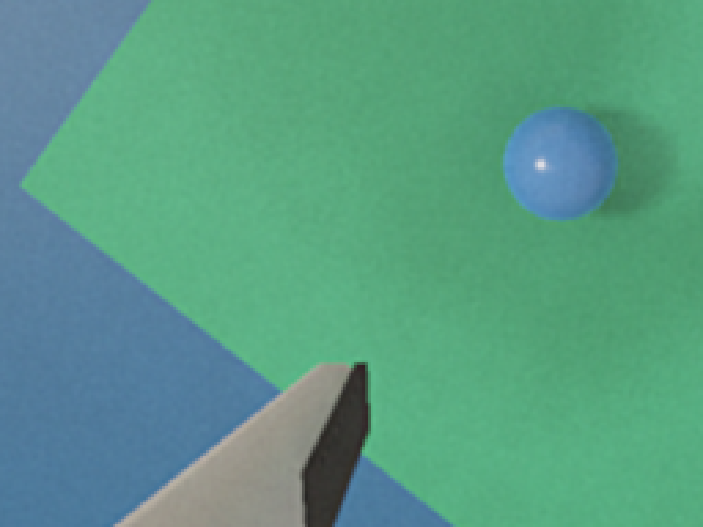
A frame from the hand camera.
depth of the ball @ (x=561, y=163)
About 36.8 cm.
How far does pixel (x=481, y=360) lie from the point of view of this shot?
About 43.7 cm.
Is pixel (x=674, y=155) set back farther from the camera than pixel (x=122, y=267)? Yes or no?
No.
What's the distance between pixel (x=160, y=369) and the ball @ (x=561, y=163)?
About 20.2 cm.
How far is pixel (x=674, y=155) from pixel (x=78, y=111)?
About 23.9 cm.
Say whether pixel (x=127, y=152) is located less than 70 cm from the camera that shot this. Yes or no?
Yes.
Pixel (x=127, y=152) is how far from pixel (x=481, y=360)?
About 16.7 cm.
